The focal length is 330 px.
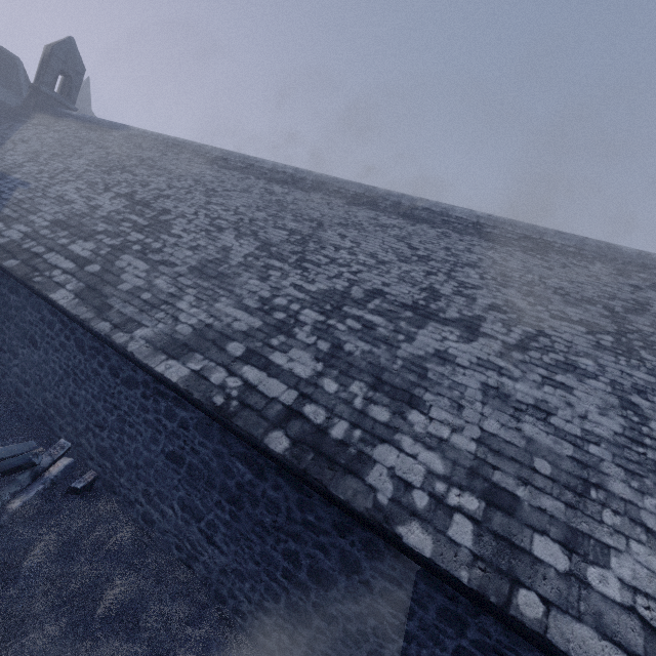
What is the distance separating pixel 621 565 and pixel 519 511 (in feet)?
3.37

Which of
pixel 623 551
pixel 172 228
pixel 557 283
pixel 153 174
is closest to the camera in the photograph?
pixel 623 551

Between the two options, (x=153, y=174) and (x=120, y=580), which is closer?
(x=120, y=580)

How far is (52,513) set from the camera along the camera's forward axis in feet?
16.7

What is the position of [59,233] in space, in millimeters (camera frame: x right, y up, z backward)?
(-7035, 2489, -8609)

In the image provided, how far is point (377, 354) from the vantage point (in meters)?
5.66

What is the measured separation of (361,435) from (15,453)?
6.15 meters

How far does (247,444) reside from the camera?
4590mm

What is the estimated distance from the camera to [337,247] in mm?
8539

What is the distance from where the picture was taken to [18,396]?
7211mm

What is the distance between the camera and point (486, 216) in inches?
380

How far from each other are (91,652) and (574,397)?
23.3 ft

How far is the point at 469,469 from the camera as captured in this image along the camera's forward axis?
4.25m

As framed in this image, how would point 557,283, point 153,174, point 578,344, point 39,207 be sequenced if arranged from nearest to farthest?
1. point 578,344
2. point 557,283
3. point 39,207
4. point 153,174

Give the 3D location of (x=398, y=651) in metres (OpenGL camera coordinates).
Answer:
(0.81, -3.73, -3.78)

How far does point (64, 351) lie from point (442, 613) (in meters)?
7.79

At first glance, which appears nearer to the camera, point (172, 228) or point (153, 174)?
point (172, 228)

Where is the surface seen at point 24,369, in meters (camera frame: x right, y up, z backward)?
(-6.68, -0.91, -7.21)

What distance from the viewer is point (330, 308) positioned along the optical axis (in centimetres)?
662

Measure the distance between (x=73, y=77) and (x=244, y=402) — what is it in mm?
25808

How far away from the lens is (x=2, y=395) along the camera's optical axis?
7.09 metres

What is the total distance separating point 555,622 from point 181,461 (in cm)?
504

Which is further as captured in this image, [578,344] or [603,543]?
[578,344]
